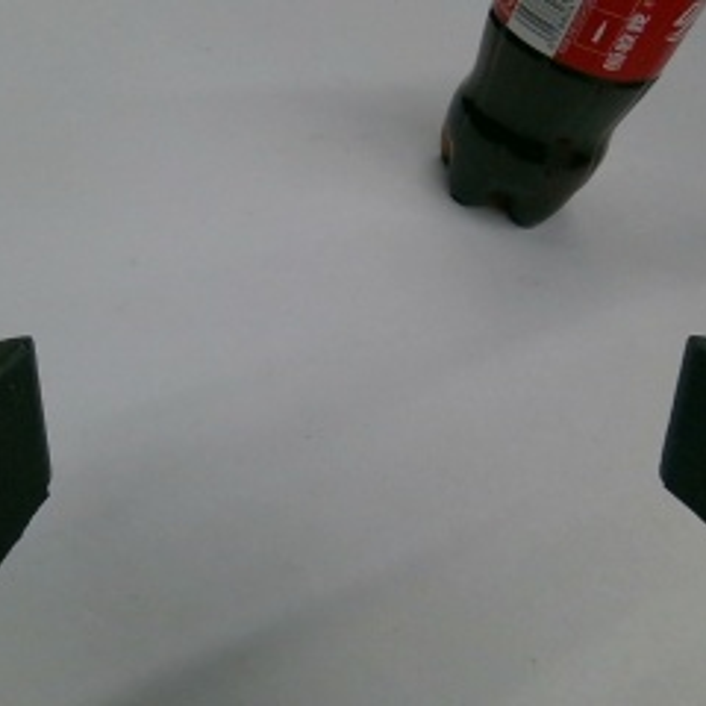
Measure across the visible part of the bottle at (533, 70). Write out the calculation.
Physical span ≈ 5.5 cm
Edge pixels: (482, 36), (617, 126)
Span in the image = √((617 - 482)² + (126 - 36)²) = 162 px
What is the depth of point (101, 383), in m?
0.167
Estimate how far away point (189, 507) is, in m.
0.152
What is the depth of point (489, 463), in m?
0.179
